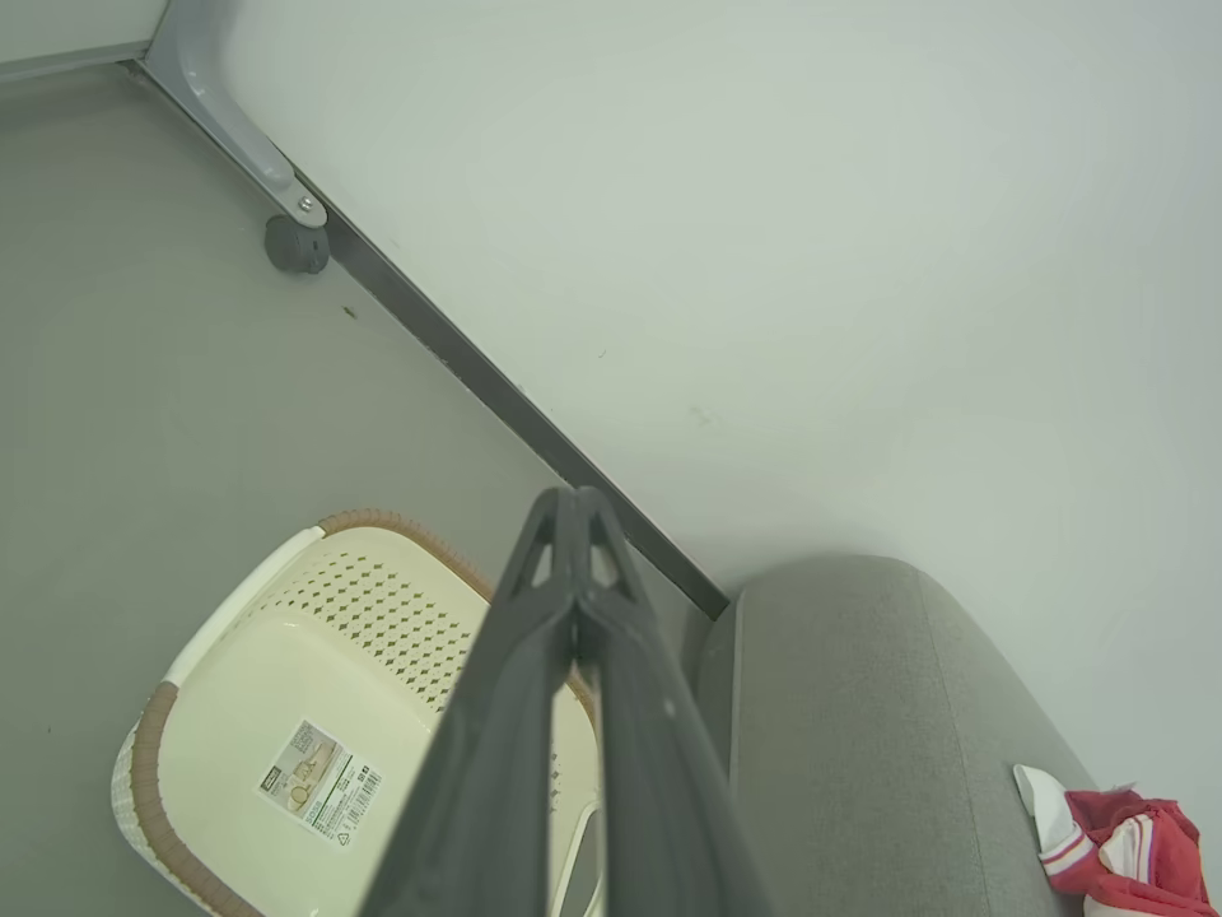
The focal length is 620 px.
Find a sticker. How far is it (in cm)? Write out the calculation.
Position in the image: (322, 785)
Endpoints: (280, 754), (364, 813)
Apparent span = sqrt((364 - 280)^2 + (813 - 754)^2) = 103 px
Physical span ≈ 8.0 cm
Depth = focal length * physical span / apparent span = 620 * 8.0 / 103 = 48.2 cm
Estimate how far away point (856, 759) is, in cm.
55.7
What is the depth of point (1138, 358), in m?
0.554
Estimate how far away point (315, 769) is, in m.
0.454
